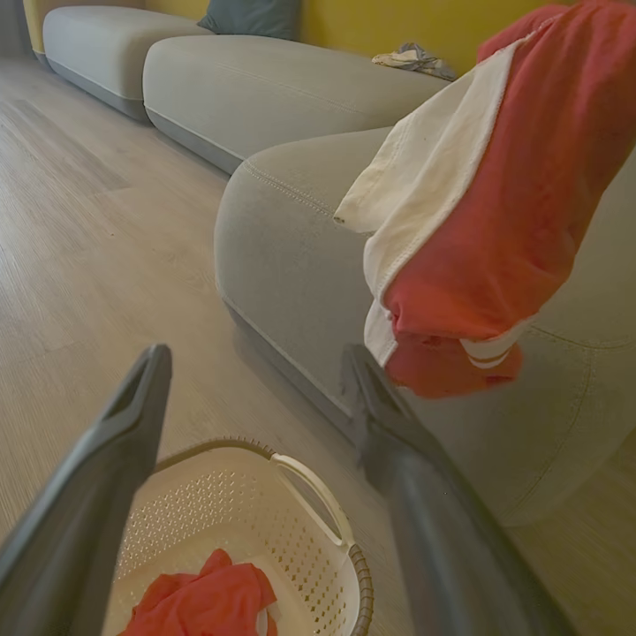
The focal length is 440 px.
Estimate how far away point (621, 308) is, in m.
0.374
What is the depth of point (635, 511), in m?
0.615
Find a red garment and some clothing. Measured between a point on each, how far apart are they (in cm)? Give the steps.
Red garment: at (206, 603), depth: about 42.0 cm
Clothing: at (473, 197), depth: about 20.9 cm
Gap across the image: about 38.0 cm
Depth gap = 42.0 - 20.9 = 21.1 cm
Distance = sqrt(gap across the image^2 + depth gap^2) = sqrt(38.0^2 + 21.1^2) = 43.5 cm
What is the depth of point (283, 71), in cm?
112.0
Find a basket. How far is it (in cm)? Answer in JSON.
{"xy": [222, 500], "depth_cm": 50.2}
